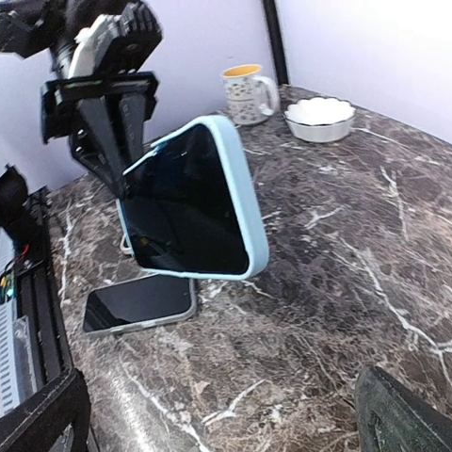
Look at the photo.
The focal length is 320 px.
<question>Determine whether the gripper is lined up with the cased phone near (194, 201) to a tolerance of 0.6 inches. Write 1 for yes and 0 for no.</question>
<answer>0</answer>
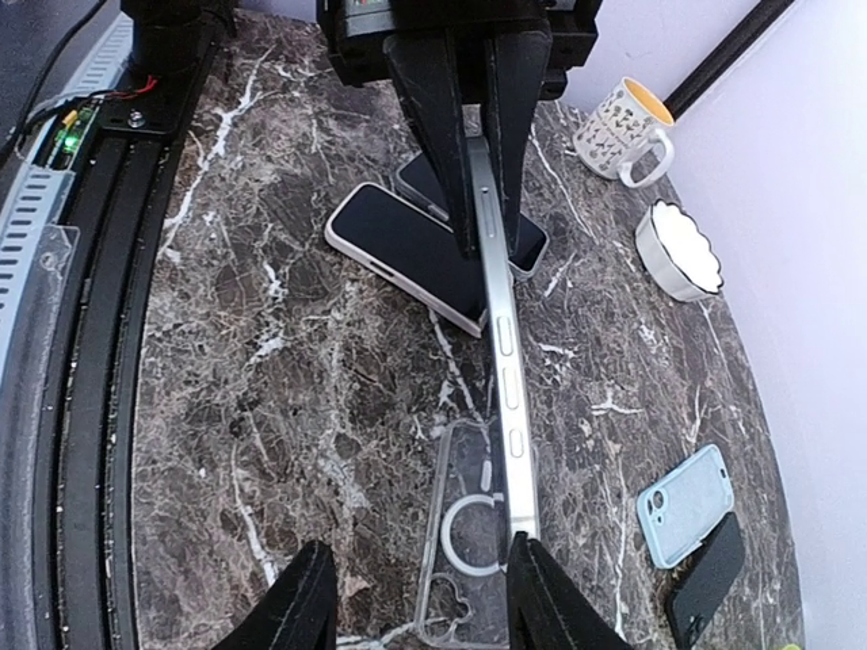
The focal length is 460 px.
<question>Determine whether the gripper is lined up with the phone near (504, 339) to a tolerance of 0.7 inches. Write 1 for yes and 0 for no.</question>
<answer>0</answer>
